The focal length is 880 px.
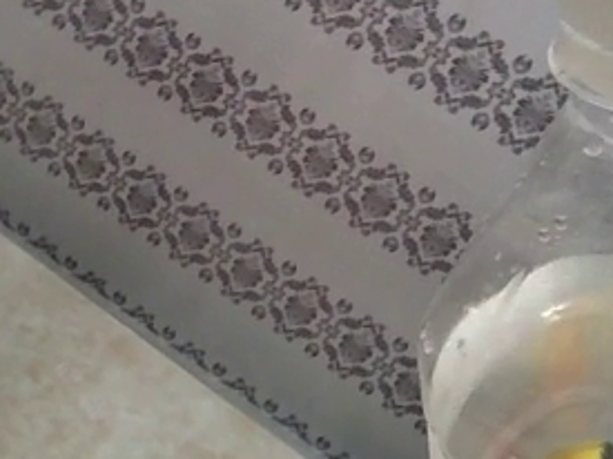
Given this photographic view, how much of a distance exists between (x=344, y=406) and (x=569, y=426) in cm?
71.1

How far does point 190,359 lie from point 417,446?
22.6cm

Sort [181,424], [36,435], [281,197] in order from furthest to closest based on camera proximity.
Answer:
[281,197] > [181,424] > [36,435]

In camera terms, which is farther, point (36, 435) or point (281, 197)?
point (281, 197)

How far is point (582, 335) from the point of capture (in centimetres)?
14.6

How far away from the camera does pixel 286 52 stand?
728mm

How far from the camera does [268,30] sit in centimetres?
72.4

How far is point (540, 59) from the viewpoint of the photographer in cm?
68.3

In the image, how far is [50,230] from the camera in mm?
857

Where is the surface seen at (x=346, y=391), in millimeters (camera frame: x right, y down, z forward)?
(35, 146, 839)

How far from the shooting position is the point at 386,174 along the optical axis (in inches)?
29.50

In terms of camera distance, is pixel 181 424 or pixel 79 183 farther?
pixel 79 183

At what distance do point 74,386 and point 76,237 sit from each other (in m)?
0.20

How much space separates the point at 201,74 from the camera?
75.5 centimetres

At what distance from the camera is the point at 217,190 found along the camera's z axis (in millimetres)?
795

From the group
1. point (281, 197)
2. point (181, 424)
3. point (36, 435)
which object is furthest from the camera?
point (281, 197)

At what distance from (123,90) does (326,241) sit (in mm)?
227

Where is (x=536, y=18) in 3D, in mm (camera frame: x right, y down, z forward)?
(173, -160, 671)

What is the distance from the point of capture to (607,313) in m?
0.15

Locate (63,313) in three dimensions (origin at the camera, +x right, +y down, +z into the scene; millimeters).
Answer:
(-210, 72, 753)

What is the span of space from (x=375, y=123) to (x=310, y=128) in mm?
55

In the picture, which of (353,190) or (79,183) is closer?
(353,190)

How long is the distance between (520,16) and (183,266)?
37.7 centimetres
